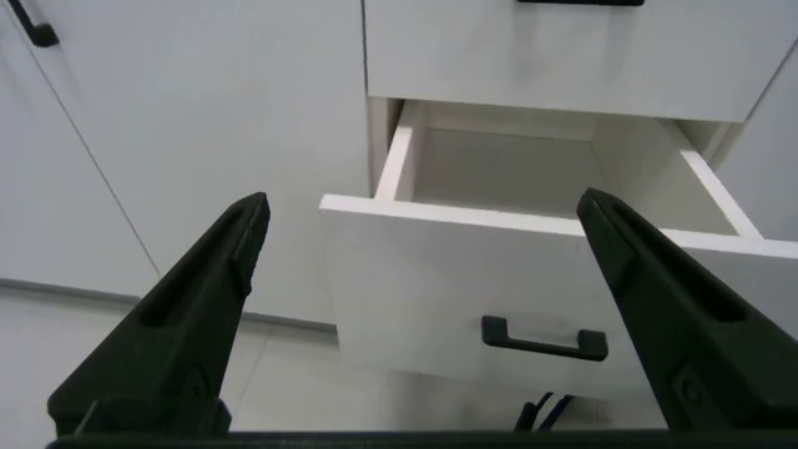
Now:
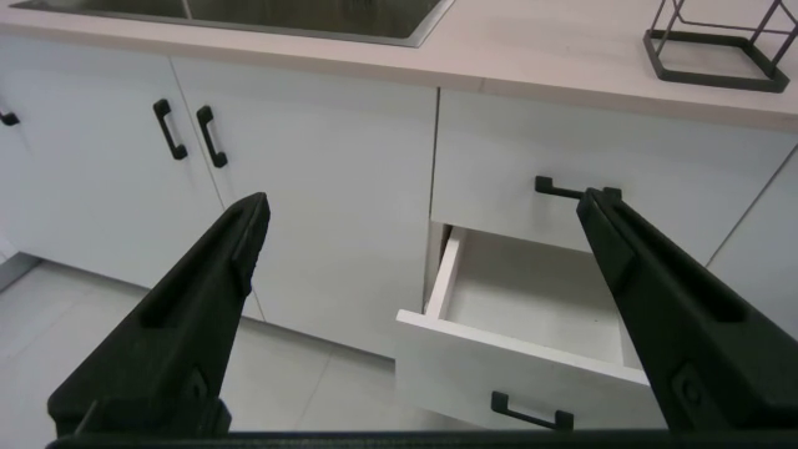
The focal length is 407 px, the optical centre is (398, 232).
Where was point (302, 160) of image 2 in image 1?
[167, 16]
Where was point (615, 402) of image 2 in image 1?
hidden
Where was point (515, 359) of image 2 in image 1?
[515, 245]
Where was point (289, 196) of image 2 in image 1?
[163, 88]
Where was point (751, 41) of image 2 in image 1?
out of view
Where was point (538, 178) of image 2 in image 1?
out of view
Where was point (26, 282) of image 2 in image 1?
out of view
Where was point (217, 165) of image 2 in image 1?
[40, 44]
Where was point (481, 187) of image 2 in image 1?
[435, 22]
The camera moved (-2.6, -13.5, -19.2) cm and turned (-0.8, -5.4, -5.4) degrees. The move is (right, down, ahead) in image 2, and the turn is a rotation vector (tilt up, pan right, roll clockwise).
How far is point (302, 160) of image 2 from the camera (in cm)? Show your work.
In image 1: (167, 16)
Lens distortion: small
Without the rotation = (167, 16) rotated by (0.8, 5.4, 5.4) degrees = (234, 0)
Disparity in y = 0 − 160 = -160 px
Pixels from centre = 0 − 232 = -232 px
Depth = (focal length × move down − pixels from centre × move ahead) / disparity = (407 × (-13.5) − (-232) × (-19.2)) / (-160) = (-5494.5 − 4454.4) / (-160) = -9948.9 / (-160) = 62.2 cm
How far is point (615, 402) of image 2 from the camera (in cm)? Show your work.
In image 1: hidden, so can't triangulate
Estimated depth ≈ 47.2 cm
